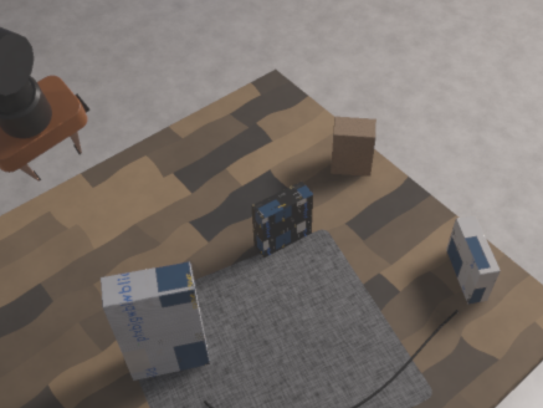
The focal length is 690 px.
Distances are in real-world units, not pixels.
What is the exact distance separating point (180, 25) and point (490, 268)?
5.748 ft

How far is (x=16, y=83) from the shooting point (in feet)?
2.15

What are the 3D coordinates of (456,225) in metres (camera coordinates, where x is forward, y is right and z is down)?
(0.904, 0.249, 0.029)

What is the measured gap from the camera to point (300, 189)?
919 mm

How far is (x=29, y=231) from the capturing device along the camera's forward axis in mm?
996

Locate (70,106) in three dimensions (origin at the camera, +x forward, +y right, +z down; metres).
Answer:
(0.765, -0.215, -0.105)

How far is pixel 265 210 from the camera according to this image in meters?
0.90

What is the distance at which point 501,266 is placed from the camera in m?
0.94

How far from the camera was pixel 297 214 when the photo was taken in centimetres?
92.7

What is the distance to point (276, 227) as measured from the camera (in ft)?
3.02

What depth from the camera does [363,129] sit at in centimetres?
99.3

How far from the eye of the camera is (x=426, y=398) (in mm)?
822

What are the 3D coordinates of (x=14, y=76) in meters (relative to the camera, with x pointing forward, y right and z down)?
(0.649, -0.232, -0.115)
